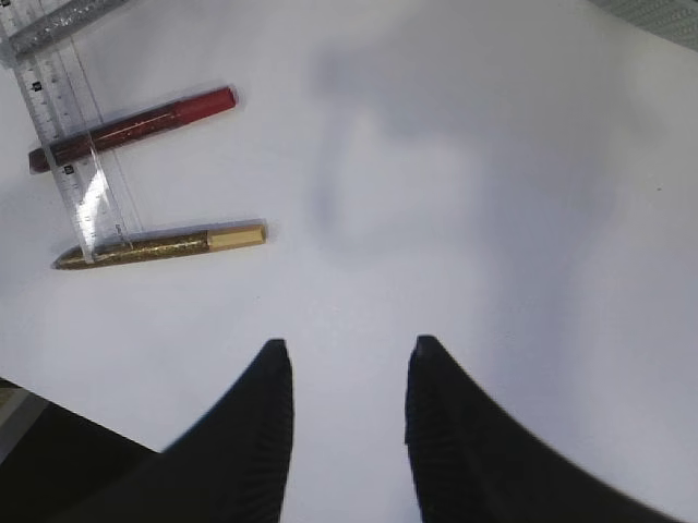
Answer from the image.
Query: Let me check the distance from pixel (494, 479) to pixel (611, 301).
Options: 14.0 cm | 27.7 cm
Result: 27.7 cm
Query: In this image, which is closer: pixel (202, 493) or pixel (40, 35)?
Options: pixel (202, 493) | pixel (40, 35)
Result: pixel (202, 493)
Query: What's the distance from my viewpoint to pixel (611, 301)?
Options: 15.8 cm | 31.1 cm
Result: 31.1 cm
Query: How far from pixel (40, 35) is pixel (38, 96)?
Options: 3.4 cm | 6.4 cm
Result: 3.4 cm
